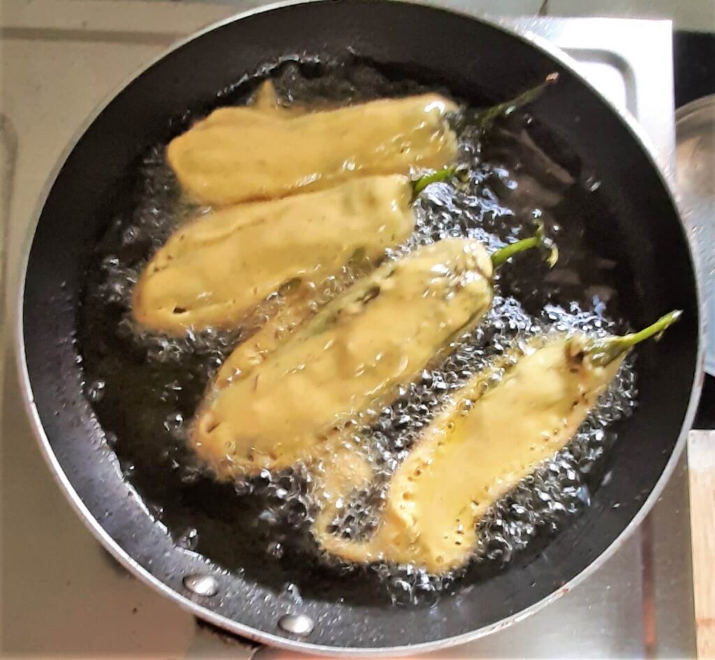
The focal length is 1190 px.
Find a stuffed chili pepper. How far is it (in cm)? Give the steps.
Location: (318, 145)
Edge pixels: (172, 165), (556, 79)
Span in pixels = sqrt((556 - 172)^2 + (165 - 79)^2) = 394 px
Physical span ≈ 15.3 cm
Distance from the camera = focal length * physical span / span in pixels = 1190 * 15.3 / 394 = 46.2 cm
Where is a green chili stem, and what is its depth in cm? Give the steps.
Location: (629, 340)
Edge pixels: (591, 358), (682, 312)
Span in pixels = sqrt((682 - 591)^2 + (358 - 312)^2) = 102 px
Physical span ≈ 3.8 cm
Distance from the camera = focal length * physical span / span in pixels = 1190 * 3.8 / 102 = 44.3 cm
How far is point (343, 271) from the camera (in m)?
0.469
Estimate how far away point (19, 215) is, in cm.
47.0
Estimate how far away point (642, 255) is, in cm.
47.2
